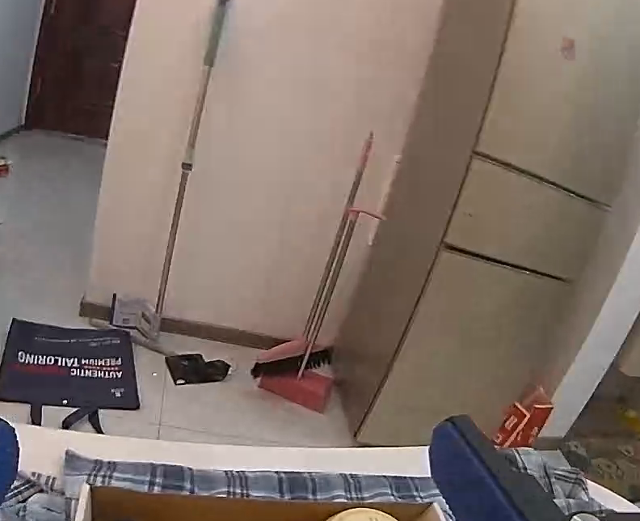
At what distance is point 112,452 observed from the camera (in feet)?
1.056

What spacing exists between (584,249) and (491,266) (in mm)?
341

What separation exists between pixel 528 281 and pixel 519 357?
0.270 metres

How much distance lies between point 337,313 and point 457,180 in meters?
0.765

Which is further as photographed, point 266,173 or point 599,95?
point 266,173

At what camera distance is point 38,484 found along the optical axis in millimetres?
254

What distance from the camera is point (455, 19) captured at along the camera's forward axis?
1.374 meters

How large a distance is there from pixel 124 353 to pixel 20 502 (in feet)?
4.580

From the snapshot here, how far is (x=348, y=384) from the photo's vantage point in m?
1.661

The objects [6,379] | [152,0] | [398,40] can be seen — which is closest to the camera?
[6,379]

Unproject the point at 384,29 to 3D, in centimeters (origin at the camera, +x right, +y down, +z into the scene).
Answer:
(23.1, -73.3, 147.0)

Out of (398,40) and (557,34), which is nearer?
(557,34)

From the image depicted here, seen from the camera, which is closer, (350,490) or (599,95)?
(350,490)

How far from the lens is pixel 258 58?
1436mm

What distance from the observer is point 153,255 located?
1.616 m

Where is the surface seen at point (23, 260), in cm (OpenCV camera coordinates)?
(-125.2, -0.8, 184.2)

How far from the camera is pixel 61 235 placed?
2161mm

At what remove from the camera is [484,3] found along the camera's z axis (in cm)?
120.3

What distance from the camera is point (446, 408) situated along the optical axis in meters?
1.511

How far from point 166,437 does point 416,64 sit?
1.383 meters

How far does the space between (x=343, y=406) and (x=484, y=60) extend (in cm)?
117.0

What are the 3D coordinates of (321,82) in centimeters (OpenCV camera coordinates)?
(1.8, -55.8, 149.8)

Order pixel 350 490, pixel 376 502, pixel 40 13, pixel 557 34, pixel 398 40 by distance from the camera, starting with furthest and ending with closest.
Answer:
pixel 40 13 > pixel 398 40 > pixel 557 34 > pixel 350 490 > pixel 376 502
